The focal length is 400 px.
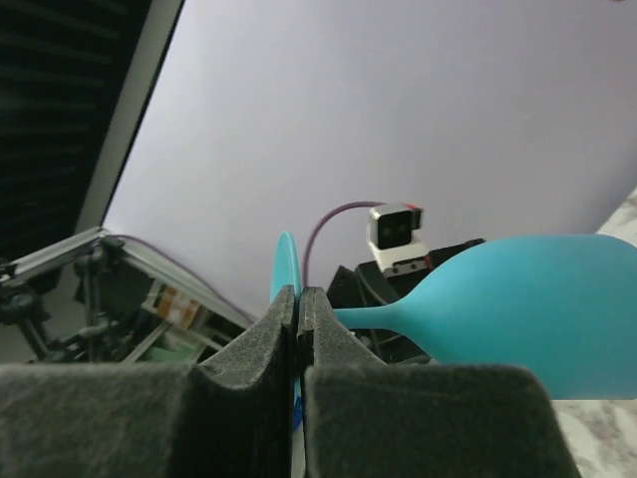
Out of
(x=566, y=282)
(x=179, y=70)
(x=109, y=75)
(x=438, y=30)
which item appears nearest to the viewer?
(x=566, y=282)

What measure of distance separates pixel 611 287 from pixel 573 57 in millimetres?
714

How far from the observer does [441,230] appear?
0.824 metres

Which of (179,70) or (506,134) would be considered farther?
(179,70)

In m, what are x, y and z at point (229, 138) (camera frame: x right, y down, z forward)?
(-0.186, -0.209, 0.826)

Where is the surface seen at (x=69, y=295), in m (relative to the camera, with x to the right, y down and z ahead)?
(-1.628, 0.368, 2.563)

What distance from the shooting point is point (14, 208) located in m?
2.163

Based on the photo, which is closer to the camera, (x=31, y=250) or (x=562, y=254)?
(x=562, y=254)

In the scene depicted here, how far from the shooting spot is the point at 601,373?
0.160 meters

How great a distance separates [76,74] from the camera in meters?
2.030

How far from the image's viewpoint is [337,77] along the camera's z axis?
0.757m

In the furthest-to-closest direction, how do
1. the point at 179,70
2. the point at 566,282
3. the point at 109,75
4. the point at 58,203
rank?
the point at 58,203 > the point at 109,75 > the point at 179,70 > the point at 566,282

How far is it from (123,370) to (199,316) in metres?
2.289

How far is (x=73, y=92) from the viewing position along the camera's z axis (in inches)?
82.16

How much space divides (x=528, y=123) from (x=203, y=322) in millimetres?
1914

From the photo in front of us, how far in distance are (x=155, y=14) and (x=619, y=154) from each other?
2.349 m

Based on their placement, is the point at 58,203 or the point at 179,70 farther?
the point at 58,203

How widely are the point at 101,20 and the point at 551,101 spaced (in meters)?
2.171

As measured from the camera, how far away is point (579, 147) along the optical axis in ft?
2.405

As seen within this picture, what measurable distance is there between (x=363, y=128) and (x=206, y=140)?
0.331m

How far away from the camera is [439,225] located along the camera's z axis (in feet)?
2.692

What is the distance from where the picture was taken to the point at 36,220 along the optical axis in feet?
7.802

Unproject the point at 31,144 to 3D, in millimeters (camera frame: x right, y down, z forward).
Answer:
(-1486, -488, 2030)
